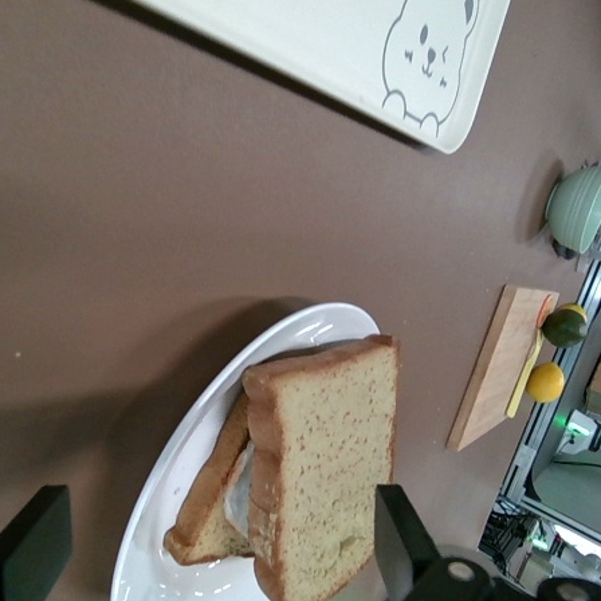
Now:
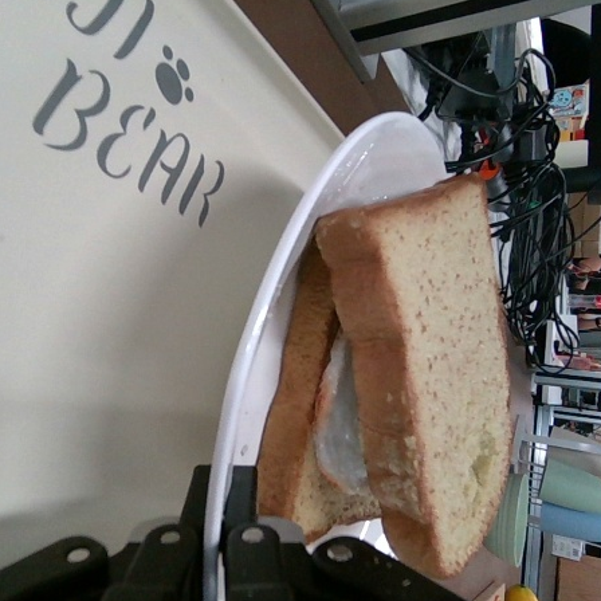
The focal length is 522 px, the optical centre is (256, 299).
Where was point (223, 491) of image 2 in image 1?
moved
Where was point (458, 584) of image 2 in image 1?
[518, 252]
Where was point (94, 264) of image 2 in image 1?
out of view
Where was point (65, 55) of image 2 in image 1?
out of view
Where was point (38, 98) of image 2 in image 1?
out of view
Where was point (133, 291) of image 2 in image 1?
out of view
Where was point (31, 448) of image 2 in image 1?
out of view
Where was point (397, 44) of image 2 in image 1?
out of view
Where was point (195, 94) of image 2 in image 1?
out of view
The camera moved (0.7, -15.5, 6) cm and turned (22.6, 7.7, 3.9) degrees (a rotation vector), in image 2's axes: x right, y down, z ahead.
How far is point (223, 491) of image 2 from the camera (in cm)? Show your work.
In image 1: it moved, so can't triangulate
Estimated depth ≈ 12.5 cm
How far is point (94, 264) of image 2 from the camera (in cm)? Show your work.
In image 1: out of view, so can't triangulate
Estimated depth ≈ 15.7 cm
